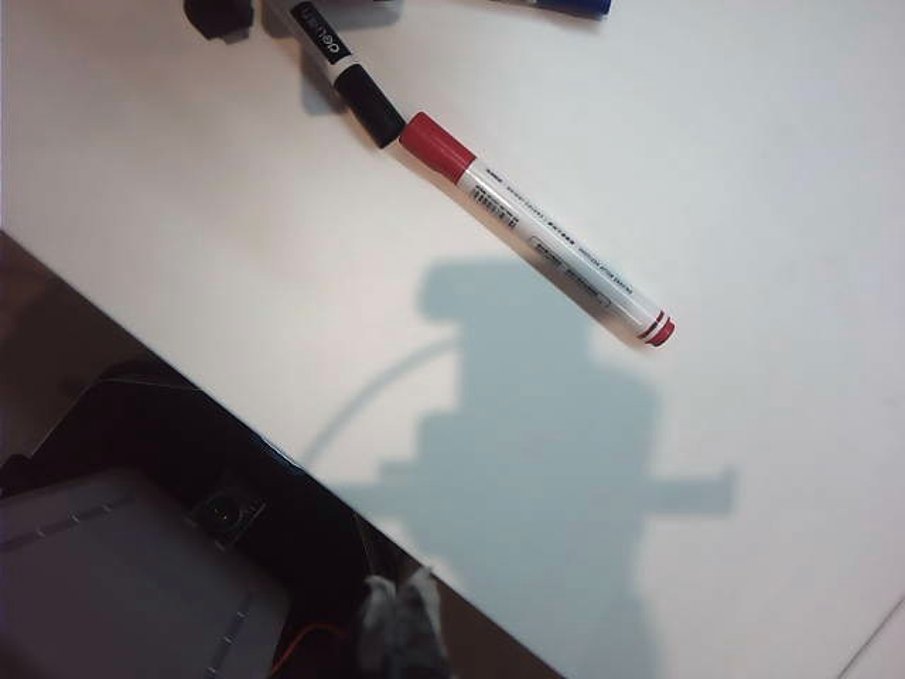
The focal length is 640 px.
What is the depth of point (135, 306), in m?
0.283
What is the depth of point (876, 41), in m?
0.291
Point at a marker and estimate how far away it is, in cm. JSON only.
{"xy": [431, 144], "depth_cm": 27.2}
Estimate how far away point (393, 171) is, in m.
0.284
